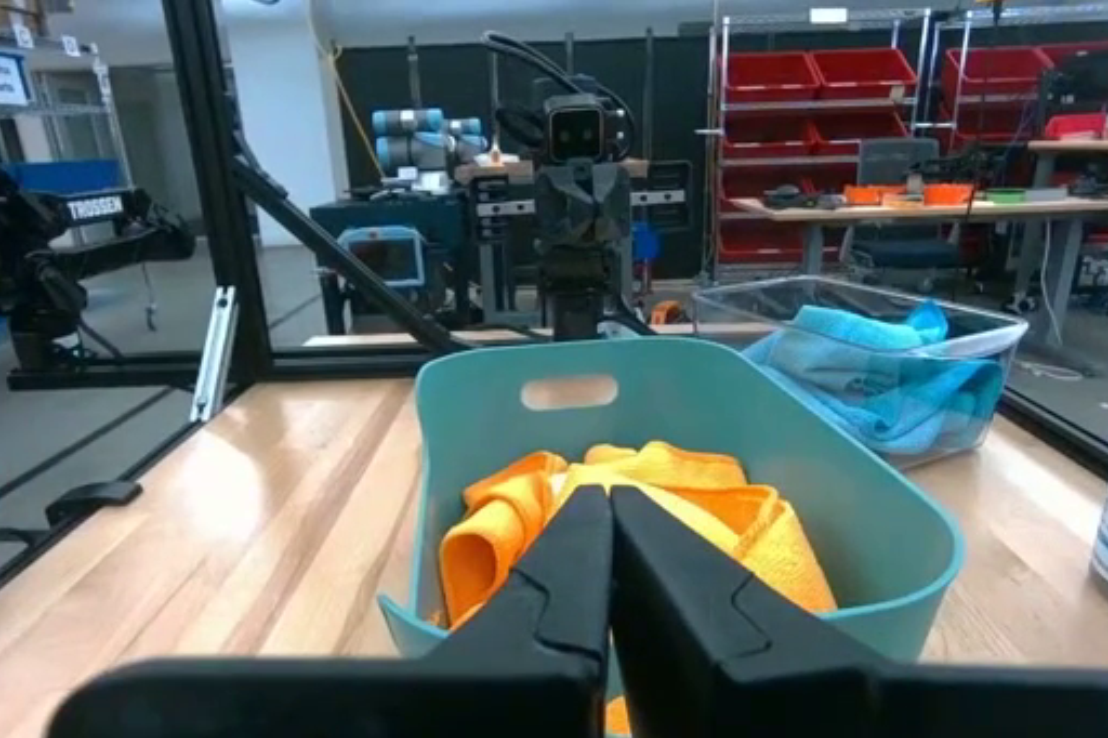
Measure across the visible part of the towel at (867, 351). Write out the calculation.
True size ≈ 15.6 cm
Endpoints: (807, 305), (977, 436)
Apparent size = √((977 - 807)² + (436 - 305)²) = 215 px
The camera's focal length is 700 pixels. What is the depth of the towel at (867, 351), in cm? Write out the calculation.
Distance = focal length · true size / apparent size = 700 · 15.6 / 215 = 50.8 cm
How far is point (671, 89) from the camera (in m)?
3.951
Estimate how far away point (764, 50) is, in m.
3.685
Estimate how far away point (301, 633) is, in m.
0.367
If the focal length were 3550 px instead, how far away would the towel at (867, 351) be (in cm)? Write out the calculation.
Distance = focal length · true size / apparent size = 3550 · 15.6 / 215 = 257.6 cm
